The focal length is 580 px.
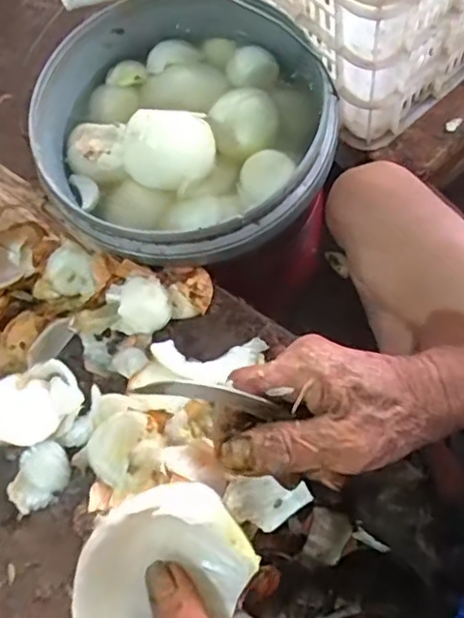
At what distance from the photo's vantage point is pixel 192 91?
658 mm

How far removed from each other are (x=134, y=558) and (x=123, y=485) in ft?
0.689

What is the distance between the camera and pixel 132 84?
0.656 meters

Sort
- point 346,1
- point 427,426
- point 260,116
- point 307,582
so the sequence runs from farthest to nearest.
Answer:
point 307,582
point 260,116
point 346,1
point 427,426

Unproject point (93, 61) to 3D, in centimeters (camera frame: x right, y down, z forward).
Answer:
(-15.2, -27.5, 63.7)

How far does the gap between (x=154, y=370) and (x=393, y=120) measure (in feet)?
1.406

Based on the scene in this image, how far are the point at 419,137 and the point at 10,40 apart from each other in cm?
73.4

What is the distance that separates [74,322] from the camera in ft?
1.899

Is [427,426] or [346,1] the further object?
[346,1]

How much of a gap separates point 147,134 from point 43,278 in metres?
0.252

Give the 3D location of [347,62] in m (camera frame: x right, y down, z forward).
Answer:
(0.125, -0.267, 0.593)

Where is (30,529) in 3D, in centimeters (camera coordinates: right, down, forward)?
(-16.4, 17.9, 54.6)

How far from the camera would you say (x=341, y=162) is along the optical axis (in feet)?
2.749

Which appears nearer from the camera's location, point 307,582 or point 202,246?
point 202,246

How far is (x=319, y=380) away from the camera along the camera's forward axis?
32.3 cm

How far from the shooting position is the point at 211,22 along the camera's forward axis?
637 mm

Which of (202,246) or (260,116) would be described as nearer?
(202,246)

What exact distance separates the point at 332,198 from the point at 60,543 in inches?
15.02

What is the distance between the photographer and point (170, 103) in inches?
26.49

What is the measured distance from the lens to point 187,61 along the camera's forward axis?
658 millimetres

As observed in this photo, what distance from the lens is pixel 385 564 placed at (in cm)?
75.3

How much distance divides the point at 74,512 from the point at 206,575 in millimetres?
239

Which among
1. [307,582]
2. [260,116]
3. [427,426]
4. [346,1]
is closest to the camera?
[427,426]
